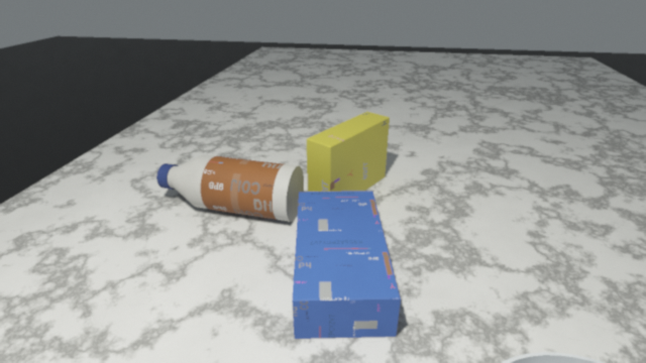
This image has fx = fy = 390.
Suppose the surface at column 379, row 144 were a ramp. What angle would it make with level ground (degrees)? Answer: 90 deg
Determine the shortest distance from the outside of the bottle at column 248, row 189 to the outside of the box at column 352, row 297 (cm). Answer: 0.8 cm
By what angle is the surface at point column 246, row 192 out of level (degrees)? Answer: 67 deg
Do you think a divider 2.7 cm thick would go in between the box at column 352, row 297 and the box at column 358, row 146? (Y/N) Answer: N
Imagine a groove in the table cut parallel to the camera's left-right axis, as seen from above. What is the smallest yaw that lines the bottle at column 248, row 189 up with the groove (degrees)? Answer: 15 deg
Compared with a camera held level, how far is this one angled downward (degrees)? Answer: 30 deg
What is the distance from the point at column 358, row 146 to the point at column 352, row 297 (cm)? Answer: 20.8 cm
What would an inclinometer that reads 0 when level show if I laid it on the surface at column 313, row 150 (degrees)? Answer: 90 deg
